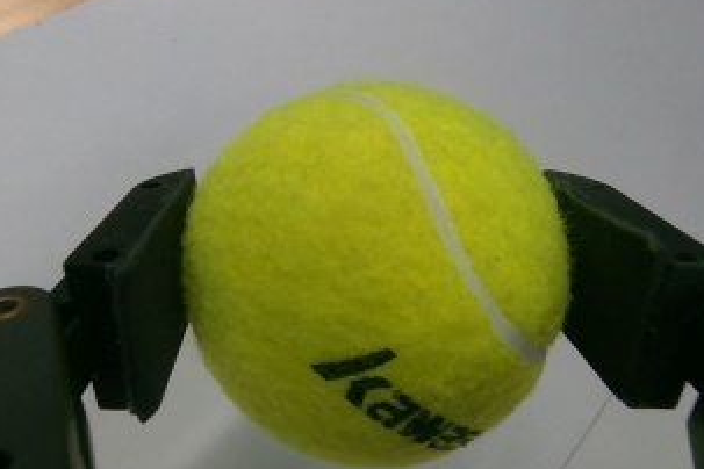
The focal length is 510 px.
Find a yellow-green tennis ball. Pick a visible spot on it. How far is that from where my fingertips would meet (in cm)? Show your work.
Where the fingertips would meet: pixel (356, 226), depth ≈ 10.8 cm
Yellow-green tennis ball: pixel (377, 244), depth ≈ 7.3 cm
Forward = object depth - fingertip depth = 7.3 - 10.8 = -3.5 cm
Right of the fingertips ≈ 0.1 cm
Down from the fingertips ≈ 0.4 cm
Total distance = √(forward² + right² + down²) = √((-3.5)² + 0.1² + 0.4²) = 3.5 cm
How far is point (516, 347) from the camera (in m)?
0.078
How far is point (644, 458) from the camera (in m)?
0.178
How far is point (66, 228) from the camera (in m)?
0.194
